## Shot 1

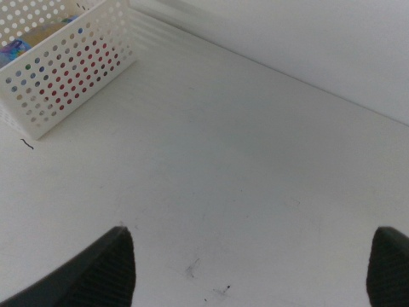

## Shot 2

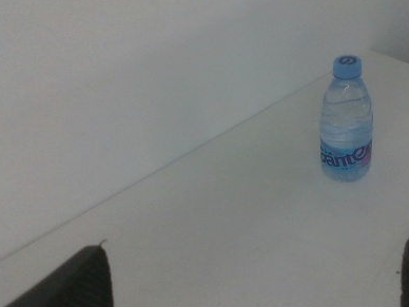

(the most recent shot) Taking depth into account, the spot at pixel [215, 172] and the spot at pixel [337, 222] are 19 centimeters apart.
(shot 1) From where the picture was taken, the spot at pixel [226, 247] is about 48 centimeters away.
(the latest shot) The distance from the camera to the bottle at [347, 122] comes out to 54 centimeters.
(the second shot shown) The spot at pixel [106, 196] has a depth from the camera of 67 centimeters.
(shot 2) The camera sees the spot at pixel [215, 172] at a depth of 67 centimeters.
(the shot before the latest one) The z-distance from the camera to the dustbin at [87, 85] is 63 centimeters.
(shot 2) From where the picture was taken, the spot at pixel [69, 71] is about 55 centimeters away.
